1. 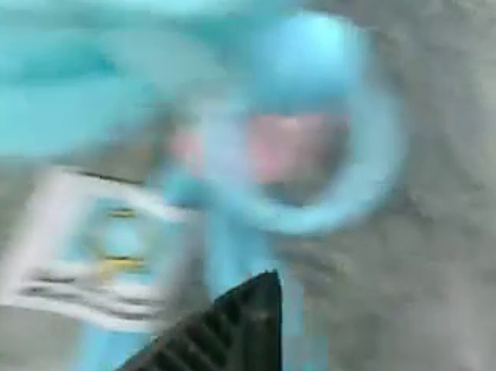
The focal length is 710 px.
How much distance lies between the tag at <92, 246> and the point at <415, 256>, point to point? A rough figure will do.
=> approx. 78 mm
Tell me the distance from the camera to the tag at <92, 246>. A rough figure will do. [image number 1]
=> approx. 174 mm
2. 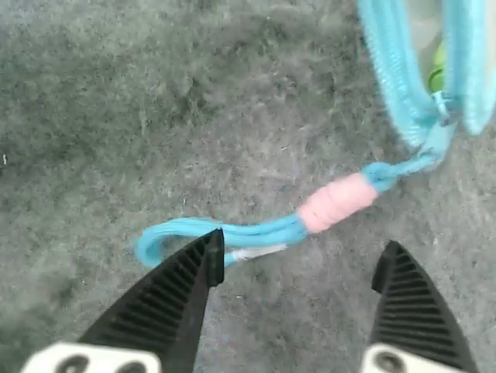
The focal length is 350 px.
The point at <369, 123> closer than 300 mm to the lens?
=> yep
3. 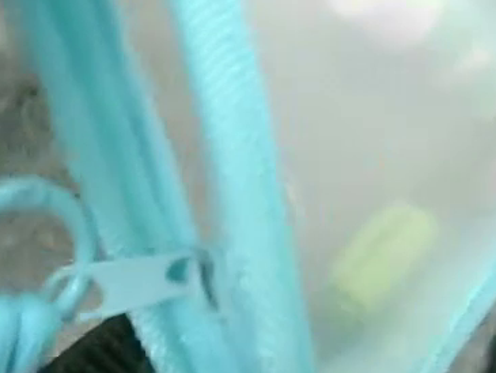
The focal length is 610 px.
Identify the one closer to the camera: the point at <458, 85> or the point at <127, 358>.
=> the point at <127, 358>
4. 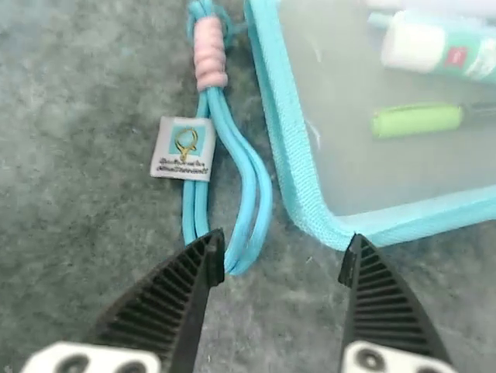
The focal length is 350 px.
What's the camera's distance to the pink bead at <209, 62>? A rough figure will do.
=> approx. 172 mm
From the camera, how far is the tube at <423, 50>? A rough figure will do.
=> approx. 184 mm
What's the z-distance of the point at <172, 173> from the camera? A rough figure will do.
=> approx. 171 mm
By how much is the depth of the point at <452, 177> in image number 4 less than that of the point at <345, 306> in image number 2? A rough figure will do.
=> 38 mm
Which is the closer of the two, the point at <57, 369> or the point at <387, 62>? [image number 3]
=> the point at <57, 369>
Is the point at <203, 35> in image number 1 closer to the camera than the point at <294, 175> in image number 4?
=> nope
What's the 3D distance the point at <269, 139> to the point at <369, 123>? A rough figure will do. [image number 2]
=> approx. 67 mm
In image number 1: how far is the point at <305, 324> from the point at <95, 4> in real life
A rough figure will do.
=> approx. 98 mm
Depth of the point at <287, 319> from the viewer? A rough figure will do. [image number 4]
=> approx. 167 mm
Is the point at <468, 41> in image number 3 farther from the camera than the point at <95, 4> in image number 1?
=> yep
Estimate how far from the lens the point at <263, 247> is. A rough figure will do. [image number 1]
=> approx. 175 mm
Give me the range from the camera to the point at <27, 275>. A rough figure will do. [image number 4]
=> approx. 166 mm
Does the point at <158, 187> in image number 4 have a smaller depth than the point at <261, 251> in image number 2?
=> yep
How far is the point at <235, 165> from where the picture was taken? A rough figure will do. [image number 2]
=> approx. 204 mm
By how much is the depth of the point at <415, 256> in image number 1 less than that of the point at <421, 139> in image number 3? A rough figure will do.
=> 49 mm
